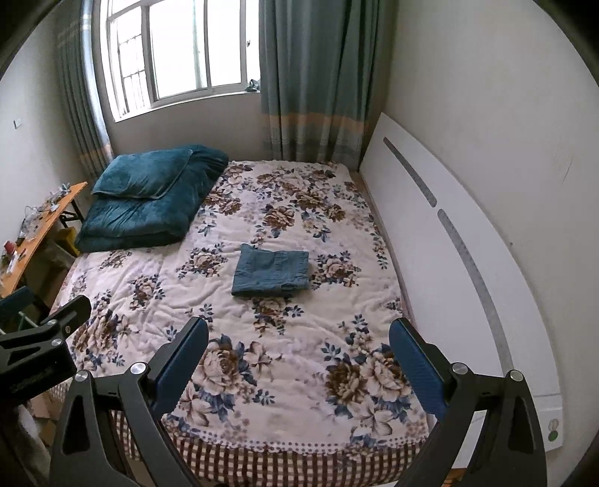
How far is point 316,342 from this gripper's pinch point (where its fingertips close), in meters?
0.639

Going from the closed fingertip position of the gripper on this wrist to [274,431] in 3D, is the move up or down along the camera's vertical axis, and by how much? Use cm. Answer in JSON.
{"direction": "down", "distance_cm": 46.7}

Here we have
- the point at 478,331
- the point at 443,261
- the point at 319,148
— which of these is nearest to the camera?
the point at 478,331

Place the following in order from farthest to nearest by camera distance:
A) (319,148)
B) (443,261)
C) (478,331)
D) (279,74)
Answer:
(319,148) → (279,74) → (443,261) → (478,331)

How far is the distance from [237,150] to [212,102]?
44.9 cm

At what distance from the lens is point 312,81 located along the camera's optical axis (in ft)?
3.784

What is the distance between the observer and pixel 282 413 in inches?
21.82

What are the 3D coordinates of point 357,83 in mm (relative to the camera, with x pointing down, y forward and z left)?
(-1094, 1108, -385)

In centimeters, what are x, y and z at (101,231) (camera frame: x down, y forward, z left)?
(-13.8, 91.8, 108.6)

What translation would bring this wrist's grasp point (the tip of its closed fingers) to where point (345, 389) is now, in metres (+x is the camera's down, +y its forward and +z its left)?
(0.373, 0.478, -0.149)

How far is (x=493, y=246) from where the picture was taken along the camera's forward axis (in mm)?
464

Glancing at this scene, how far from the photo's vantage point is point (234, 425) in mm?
515

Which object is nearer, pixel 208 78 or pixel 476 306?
pixel 476 306

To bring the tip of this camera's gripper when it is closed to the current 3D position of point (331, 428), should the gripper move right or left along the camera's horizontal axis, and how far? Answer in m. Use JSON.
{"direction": "right", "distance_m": 0.098}

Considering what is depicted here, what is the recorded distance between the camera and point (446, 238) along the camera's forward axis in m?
0.671

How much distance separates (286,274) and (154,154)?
3.610 ft

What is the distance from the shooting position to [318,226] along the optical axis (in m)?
1.079

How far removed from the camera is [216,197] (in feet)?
3.933

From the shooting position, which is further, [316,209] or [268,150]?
[268,150]

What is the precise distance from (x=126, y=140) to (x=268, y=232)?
1.723m

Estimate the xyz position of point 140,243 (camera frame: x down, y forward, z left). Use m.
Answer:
(-0.063, 0.953, 0.787)

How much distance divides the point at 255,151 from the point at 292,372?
5.138 feet

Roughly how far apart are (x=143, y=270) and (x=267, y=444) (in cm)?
86.4

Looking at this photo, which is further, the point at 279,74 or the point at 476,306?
the point at 279,74

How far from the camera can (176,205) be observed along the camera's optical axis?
0.988m

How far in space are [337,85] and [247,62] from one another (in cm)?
68.4

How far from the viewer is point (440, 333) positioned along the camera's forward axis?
2.032 ft
